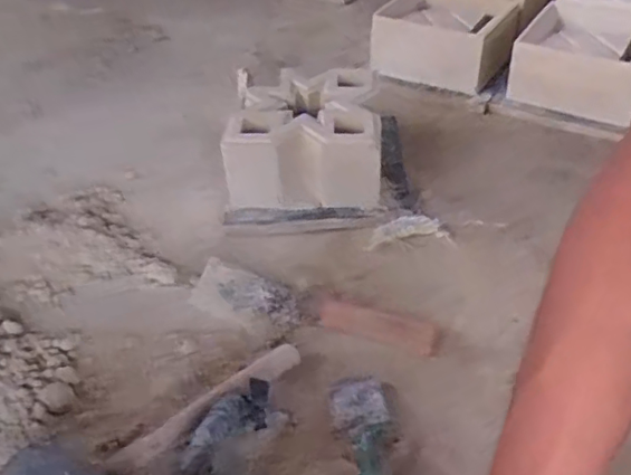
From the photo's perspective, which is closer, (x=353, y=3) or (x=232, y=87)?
(x=232, y=87)

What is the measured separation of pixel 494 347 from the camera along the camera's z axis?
2.300 ft

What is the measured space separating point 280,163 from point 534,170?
387 millimetres

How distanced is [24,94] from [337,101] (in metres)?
0.517

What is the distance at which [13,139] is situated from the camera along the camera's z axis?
1036 millimetres

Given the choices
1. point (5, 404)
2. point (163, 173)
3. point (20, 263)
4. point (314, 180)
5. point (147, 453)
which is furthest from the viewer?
point (163, 173)

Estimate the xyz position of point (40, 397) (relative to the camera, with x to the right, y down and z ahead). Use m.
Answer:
(-0.264, 0.154, 0.649)

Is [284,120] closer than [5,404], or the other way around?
[5,404]

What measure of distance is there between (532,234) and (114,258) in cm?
52.8

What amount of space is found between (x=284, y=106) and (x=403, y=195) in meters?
0.201

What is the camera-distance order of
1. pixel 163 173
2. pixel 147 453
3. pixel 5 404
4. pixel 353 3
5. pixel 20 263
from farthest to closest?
pixel 353 3, pixel 163 173, pixel 20 263, pixel 5 404, pixel 147 453

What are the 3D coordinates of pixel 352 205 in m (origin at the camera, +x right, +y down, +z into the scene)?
(0.049, -0.043, 0.866)

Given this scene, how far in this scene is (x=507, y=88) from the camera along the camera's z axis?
1.058m

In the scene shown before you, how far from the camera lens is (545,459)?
32.5 centimetres

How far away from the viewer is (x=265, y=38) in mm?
1315

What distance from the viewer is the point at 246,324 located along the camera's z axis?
72.8cm

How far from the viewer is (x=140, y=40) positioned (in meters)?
1.243

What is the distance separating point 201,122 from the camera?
3.776ft

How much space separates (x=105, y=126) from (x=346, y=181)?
1.548 feet

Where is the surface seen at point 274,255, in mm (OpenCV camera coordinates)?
(-51, 22, 816)

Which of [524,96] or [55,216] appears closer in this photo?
[55,216]

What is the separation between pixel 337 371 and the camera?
68.9 cm

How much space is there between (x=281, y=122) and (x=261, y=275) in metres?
0.208
